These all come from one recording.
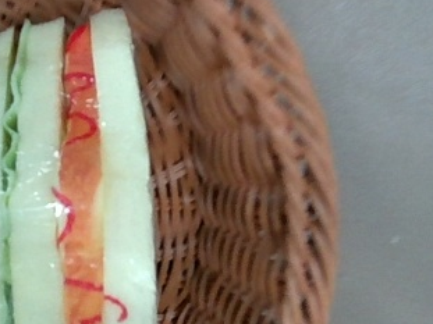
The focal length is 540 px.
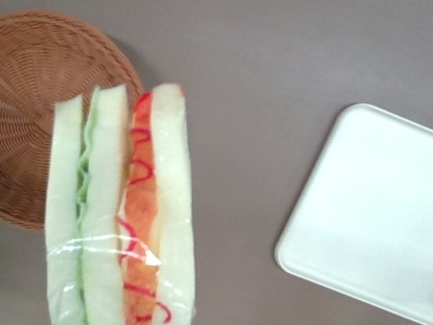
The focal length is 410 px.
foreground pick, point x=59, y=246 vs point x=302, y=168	Point x=59, y=246.
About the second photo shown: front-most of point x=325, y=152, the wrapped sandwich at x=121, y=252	The wrapped sandwich at x=121, y=252.
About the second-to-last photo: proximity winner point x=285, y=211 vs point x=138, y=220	Point x=138, y=220.
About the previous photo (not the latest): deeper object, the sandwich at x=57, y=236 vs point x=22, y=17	Point x=22, y=17.
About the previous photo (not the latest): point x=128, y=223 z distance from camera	12.6 cm.
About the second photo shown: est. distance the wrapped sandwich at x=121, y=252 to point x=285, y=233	50.4 cm.
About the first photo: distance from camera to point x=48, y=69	13.5 cm.
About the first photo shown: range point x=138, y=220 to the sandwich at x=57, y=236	1.9 cm.
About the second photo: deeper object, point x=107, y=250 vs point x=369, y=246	Point x=369, y=246.
